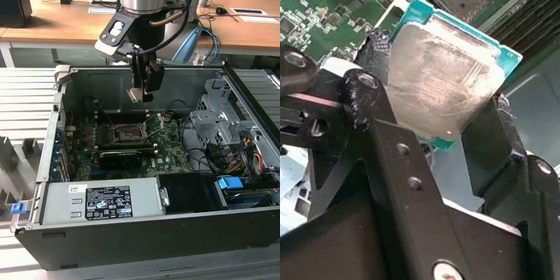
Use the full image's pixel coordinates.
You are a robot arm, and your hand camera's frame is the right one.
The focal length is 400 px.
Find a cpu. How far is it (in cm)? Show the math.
Position in the image: (445, 76)
Edges: (389, 50), (485, 103)
Apparent span = sqrt((485 - 389)^2 + (103 - 50)^2) = 110 px
True span: about 4.1 cm
Distance = focal length * true span / apparent span = 400 * 4.1 / 110 = 14.9 cm
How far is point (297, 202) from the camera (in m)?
0.318
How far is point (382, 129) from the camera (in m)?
0.090
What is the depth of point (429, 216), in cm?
7.2
